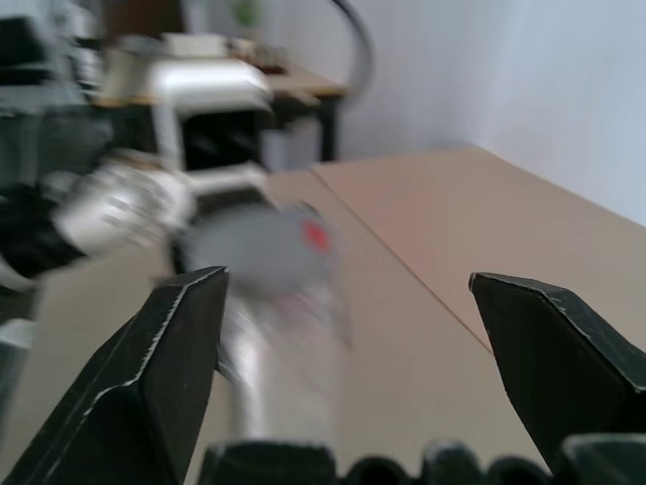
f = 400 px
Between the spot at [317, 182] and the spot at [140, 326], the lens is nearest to the spot at [140, 326].
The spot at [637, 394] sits 0.06 m from the camera.
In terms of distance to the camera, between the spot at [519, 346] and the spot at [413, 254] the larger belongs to the spot at [413, 254].
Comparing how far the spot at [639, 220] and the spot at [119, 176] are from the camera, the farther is the spot at [639, 220].
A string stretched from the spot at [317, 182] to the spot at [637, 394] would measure 0.64 m.
